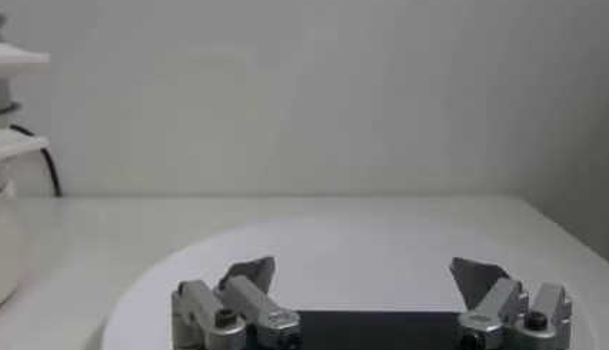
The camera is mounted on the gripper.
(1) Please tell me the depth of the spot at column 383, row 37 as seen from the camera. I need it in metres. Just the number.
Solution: 0.590
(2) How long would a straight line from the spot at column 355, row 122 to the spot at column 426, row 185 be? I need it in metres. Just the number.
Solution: 0.133
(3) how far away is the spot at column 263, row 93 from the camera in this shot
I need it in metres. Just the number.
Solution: 0.619
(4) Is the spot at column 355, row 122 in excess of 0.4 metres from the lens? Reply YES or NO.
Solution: YES.
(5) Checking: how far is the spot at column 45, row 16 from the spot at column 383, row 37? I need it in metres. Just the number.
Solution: 0.432
